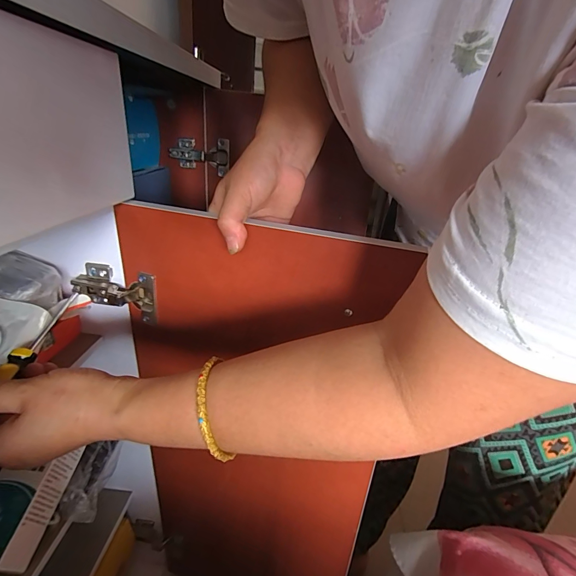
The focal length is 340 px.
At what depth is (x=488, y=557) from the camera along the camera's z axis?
295 millimetres

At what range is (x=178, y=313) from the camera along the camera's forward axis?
0.358 m

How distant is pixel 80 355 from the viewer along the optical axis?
37.4 centimetres

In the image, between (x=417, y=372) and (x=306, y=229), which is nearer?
(x=417, y=372)

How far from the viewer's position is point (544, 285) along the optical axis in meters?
0.111

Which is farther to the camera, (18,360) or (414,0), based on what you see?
(18,360)

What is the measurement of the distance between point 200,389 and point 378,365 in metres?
0.109

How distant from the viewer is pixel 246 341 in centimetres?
33.1

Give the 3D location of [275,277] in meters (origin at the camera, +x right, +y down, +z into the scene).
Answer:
(-0.010, -0.009, 0.302)

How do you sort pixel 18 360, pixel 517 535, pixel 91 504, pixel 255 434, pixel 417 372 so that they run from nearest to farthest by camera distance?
1. pixel 417 372
2. pixel 255 434
3. pixel 18 360
4. pixel 517 535
5. pixel 91 504

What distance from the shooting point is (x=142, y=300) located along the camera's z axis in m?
0.377

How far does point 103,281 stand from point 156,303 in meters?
0.069

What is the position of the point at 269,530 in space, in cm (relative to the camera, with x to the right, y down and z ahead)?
(-2.3, 31.7, 44.3)

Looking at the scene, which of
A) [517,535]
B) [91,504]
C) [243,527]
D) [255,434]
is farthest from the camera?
[243,527]

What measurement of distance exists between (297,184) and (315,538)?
0.416m

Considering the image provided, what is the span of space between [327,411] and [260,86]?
202.2 centimetres

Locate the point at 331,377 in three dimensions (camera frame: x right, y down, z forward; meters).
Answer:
(0.023, 0.047, 0.179)

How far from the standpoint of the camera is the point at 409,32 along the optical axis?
0.508ft

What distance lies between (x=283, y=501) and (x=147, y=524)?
28.9 centimetres

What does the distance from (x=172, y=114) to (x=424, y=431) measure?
0.593m

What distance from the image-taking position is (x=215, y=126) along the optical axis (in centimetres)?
55.3

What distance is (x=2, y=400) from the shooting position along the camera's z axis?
22.5 centimetres

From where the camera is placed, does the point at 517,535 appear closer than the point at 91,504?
Yes
